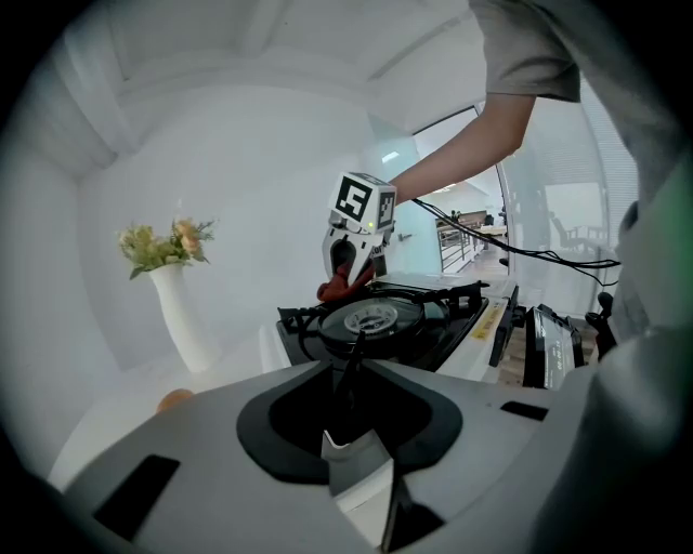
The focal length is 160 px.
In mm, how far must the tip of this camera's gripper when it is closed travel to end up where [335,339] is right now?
50

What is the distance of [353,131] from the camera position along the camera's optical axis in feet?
3.984

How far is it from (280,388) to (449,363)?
0.118 m

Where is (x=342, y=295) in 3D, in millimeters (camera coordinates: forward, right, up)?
(281, -5, -28)

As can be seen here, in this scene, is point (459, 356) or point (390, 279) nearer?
point (459, 356)

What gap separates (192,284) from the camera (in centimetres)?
58.9

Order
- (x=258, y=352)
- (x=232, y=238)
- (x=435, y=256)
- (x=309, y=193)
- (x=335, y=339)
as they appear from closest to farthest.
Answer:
(x=335, y=339) < (x=258, y=352) < (x=232, y=238) < (x=309, y=193) < (x=435, y=256)

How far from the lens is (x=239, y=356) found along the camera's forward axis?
31.4 cm

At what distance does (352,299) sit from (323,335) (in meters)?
0.117

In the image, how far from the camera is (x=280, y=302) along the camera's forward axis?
0.991 m

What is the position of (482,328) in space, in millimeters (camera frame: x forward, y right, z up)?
(127, 131, -47)

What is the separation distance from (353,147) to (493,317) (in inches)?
64.71

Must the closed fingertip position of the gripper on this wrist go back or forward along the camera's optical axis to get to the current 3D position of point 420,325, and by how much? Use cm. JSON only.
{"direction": "forward", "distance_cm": 4.9}

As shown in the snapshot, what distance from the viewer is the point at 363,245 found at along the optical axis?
268mm

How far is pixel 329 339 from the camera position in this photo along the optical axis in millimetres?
158

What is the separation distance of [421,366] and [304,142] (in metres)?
1.471

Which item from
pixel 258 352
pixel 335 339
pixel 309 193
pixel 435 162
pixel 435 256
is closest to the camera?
pixel 335 339

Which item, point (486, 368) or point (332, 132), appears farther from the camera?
point (332, 132)

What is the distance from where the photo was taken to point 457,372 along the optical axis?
3.74 inches

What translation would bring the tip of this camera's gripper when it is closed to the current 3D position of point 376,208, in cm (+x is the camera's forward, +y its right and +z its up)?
(9.1, 3.2, 14.7)

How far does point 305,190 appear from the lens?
1049mm

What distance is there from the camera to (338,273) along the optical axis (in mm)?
296

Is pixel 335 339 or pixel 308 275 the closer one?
pixel 335 339

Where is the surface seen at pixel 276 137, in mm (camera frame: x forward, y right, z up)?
(892, -486, 1005)

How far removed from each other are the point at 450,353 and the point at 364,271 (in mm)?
199

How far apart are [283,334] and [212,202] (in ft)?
3.302

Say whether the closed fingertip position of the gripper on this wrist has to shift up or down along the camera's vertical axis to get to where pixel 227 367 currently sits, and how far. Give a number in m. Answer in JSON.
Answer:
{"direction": "down", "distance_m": 0.130}
